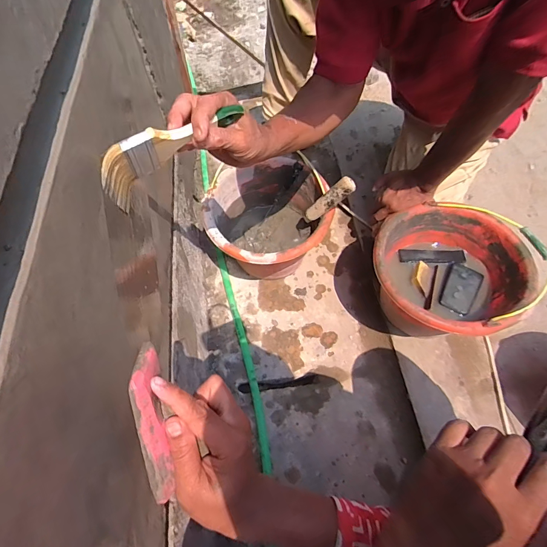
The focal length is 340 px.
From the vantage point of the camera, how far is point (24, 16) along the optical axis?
251mm

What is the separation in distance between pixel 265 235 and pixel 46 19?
2.077 feet

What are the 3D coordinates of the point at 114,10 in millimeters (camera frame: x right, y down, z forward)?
(-219, -360, 471)

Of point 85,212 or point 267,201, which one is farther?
point 267,201

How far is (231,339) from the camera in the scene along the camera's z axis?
32.55 inches

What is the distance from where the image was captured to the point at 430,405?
0.725m

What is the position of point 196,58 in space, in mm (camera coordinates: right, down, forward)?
(-306, -857, 1372)

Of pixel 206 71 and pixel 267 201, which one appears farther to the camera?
pixel 206 71

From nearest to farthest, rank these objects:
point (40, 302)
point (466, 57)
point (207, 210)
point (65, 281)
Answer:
point (40, 302) → point (65, 281) → point (466, 57) → point (207, 210)

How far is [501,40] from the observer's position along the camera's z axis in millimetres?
458

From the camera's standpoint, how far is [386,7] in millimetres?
505

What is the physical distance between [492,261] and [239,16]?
159.7cm

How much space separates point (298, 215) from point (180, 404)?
660 mm

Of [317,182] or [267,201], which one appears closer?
[317,182]

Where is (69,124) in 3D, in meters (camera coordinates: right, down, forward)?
(-0.174, -0.127, 0.293)

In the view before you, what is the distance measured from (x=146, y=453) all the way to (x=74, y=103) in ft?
0.996

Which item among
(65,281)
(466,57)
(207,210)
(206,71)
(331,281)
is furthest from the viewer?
(206,71)

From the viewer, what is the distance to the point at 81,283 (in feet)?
0.929

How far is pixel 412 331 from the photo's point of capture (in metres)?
0.791

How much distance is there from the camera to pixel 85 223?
301mm

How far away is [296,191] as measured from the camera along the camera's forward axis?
34.56 inches

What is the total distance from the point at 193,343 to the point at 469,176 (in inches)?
27.94

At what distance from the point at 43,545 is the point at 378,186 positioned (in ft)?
2.687
